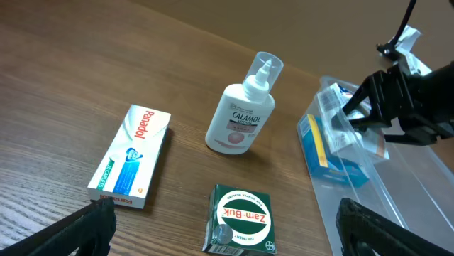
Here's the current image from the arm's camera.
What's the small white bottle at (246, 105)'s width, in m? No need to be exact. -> Approximately 0.06 m
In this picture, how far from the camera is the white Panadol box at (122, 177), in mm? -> Approximately 216 mm
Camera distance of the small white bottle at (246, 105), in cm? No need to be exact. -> Approximately 25 cm
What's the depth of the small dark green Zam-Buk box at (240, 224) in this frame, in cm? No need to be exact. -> Approximately 22 cm
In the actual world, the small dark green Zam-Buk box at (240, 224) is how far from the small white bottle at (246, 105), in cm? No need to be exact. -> Approximately 12 cm
